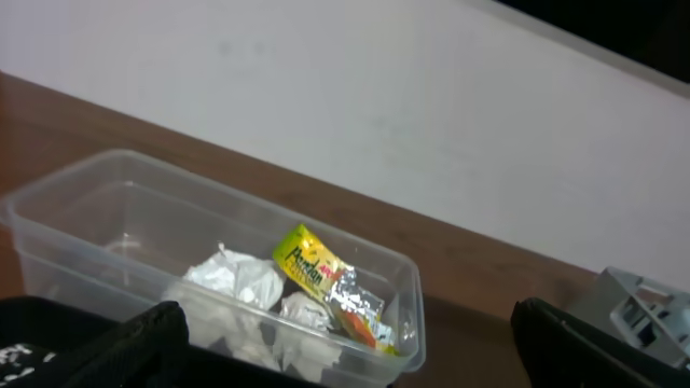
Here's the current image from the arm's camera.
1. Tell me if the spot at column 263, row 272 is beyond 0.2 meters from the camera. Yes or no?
yes
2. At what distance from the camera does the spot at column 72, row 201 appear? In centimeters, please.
30.0 centimeters
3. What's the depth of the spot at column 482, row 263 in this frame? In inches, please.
23.9 inches
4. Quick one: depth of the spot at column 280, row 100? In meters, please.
0.601 meters
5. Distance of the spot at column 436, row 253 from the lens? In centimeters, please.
58.1 centimeters
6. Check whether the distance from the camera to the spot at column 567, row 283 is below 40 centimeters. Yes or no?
no
